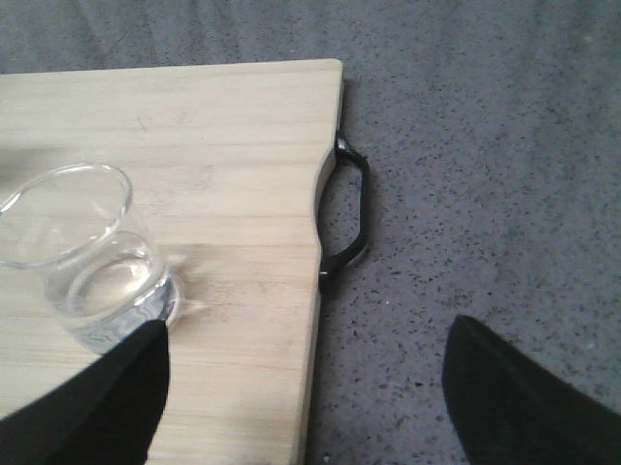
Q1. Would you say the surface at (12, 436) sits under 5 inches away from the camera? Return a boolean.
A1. true

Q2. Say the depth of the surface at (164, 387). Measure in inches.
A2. 4.3

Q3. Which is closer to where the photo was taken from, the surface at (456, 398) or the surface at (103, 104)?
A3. surface at (456, 398)

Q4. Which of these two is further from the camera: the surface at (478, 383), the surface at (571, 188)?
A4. surface at (571, 188)

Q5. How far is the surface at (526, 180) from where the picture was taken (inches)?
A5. 10.2

